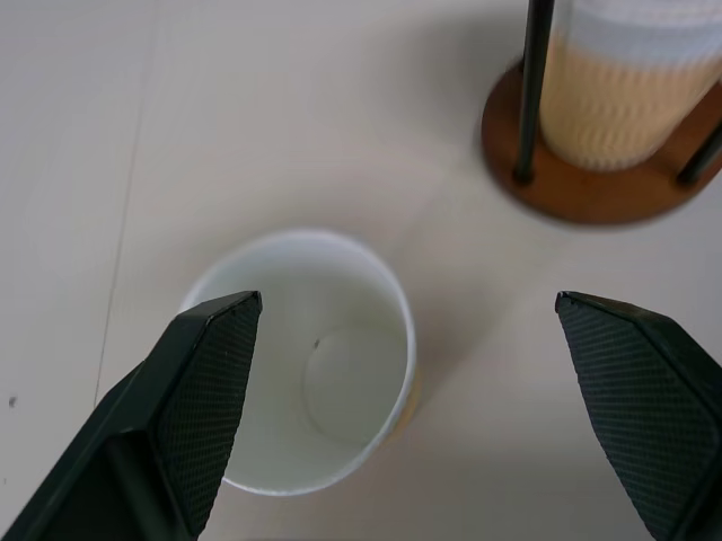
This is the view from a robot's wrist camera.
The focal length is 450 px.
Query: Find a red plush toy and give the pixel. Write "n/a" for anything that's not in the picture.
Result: n/a
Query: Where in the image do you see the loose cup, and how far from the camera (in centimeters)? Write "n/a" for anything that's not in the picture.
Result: (304, 407), 19.9 centimetres
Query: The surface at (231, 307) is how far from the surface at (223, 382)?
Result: Approx. 1.5 centimetres
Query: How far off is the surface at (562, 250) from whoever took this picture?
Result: Approx. 19.6 centimetres
